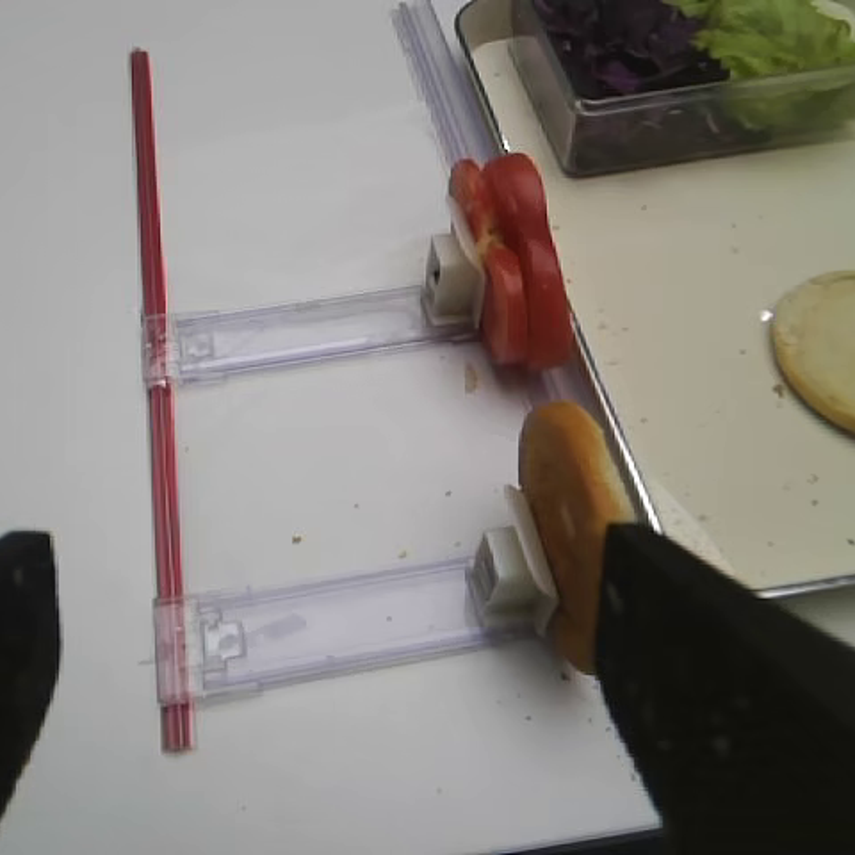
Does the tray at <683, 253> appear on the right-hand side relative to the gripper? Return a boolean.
true

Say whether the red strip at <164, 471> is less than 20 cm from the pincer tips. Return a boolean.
false

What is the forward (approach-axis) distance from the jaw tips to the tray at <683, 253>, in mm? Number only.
298

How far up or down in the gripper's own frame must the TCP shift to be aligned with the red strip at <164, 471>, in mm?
down by 90

